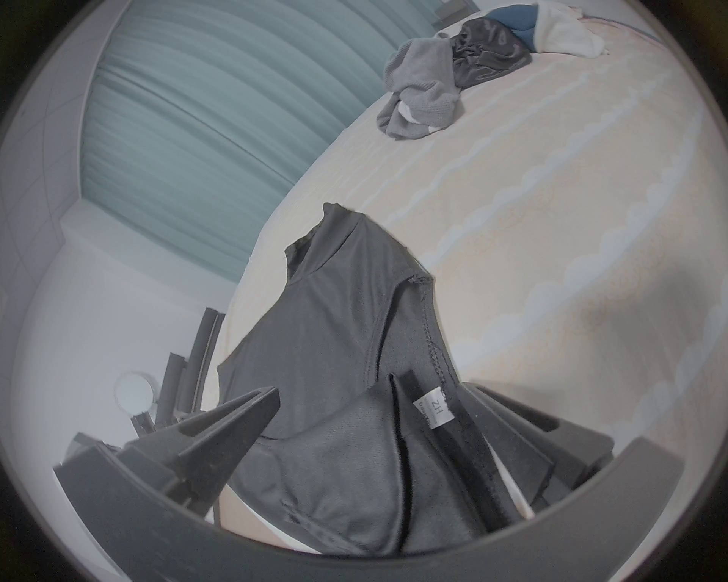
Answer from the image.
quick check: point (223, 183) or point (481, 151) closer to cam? Point (481, 151)
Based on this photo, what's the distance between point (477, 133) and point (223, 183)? 191.4cm
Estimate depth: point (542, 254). 8.9cm
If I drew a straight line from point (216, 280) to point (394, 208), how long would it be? 272.6cm
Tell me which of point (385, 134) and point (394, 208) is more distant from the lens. Point (385, 134)
